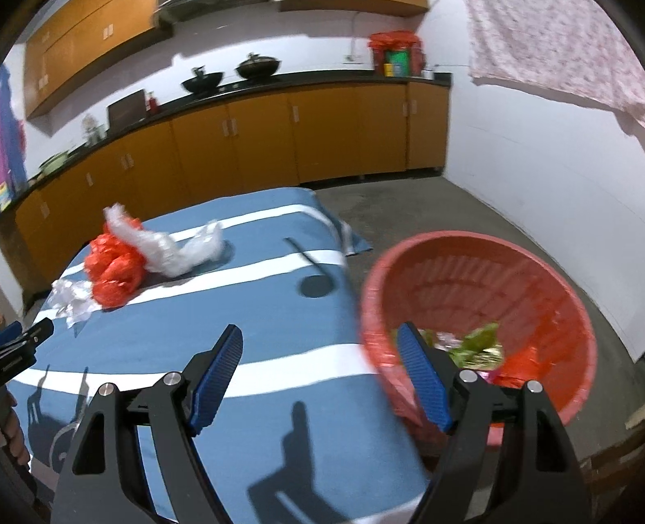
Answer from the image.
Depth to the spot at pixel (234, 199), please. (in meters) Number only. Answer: 0.449
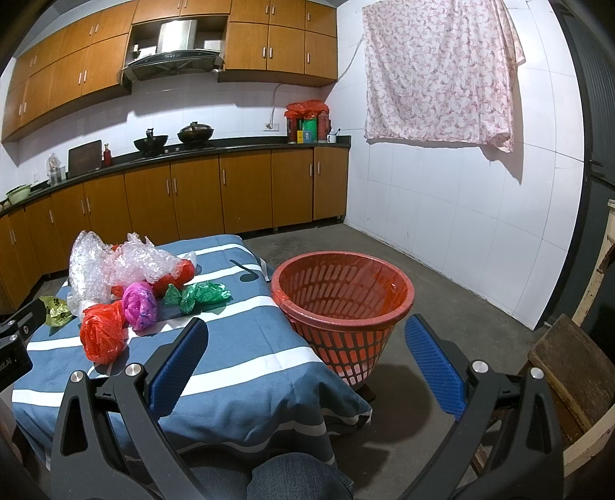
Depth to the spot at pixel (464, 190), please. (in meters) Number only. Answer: 1.147
